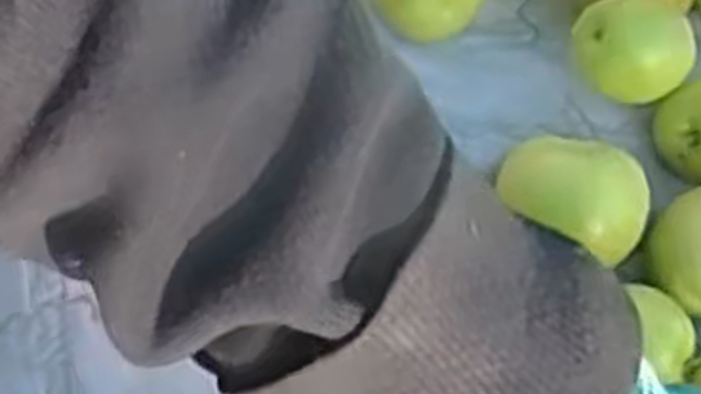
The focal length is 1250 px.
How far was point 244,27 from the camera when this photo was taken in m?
0.215

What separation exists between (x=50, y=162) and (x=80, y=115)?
0.039 feet

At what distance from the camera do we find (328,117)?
219 millimetres

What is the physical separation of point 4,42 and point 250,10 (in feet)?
0.141

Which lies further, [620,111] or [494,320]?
[620,111]

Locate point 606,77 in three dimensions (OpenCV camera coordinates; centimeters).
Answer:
(7.8, -3.7, 39.1)

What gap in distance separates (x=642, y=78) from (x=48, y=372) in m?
0.201

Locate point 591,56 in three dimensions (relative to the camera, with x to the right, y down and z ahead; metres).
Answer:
(0.073, -0.043, 0.390)

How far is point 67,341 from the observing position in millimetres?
367

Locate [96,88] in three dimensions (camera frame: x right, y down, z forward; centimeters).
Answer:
(-4.2, -1.8, 20.3)

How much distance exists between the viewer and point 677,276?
0.376 m

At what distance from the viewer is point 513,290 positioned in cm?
23.8

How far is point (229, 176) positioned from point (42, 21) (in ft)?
0.138

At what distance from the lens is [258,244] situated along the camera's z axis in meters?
0.217

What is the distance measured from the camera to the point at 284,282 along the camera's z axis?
0.705 feet

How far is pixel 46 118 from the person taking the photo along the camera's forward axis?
20.8 centimetres

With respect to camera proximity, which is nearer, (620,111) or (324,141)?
(324,141)

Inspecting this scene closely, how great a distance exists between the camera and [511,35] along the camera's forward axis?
0.429 meters

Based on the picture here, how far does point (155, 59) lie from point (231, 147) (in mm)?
22

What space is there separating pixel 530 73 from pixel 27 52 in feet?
0.790
